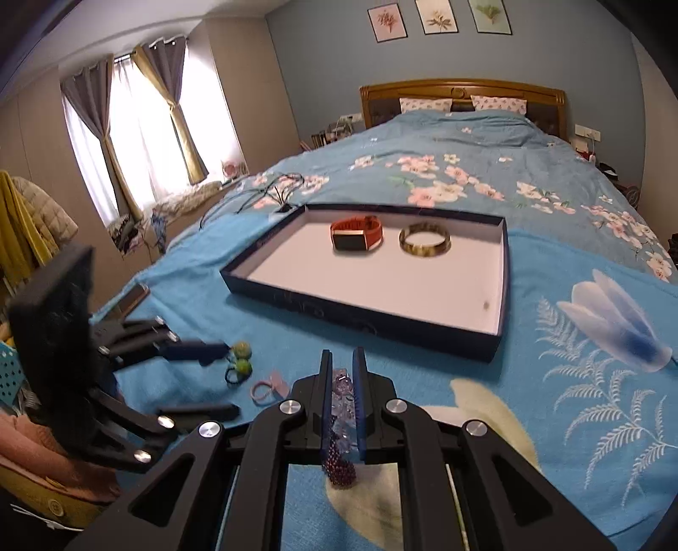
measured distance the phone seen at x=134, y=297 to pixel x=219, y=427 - 44.4 cm.
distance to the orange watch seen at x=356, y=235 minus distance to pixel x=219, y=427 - 23.3 cm.
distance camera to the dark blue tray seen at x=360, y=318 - 20.6 cm.
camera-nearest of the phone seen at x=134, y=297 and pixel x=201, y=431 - Pixel x=201, y=431.
